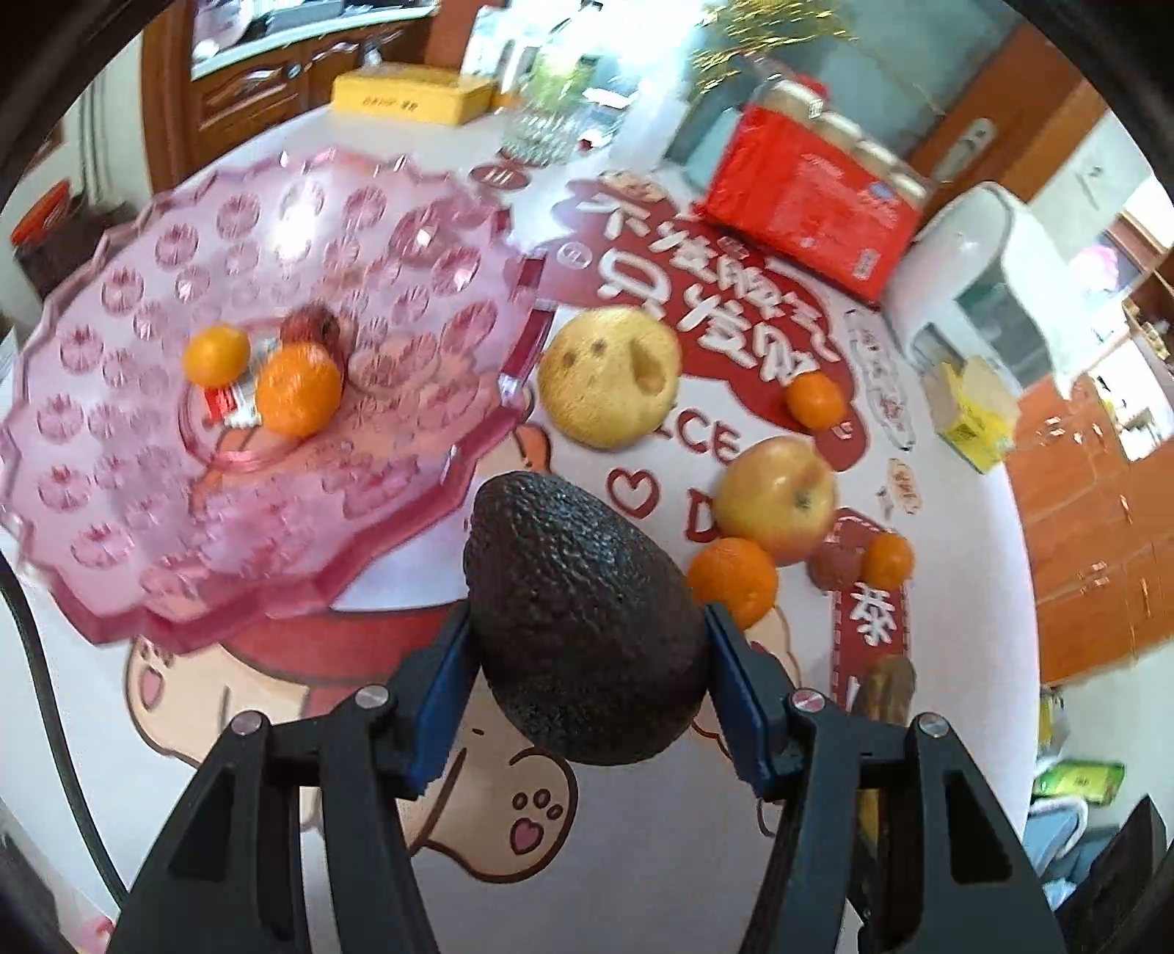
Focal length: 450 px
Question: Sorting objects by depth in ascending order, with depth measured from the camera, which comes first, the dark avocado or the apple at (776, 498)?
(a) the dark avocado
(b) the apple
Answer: a

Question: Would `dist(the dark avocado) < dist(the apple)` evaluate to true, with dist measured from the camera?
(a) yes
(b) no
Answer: a

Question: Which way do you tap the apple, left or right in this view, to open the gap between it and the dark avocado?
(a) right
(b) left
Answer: a

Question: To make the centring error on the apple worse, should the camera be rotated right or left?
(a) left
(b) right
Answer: a

